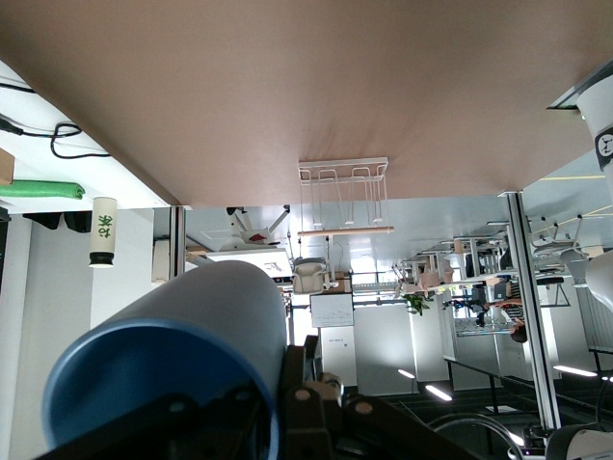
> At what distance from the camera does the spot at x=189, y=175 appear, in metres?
Roughly 1.017 m.
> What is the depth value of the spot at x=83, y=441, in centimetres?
Roughly 9.5 cm.
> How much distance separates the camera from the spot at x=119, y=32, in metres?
Roughly 0.496 m.
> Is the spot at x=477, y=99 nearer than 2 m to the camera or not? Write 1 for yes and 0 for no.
1
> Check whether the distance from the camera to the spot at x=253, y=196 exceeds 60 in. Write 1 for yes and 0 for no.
0
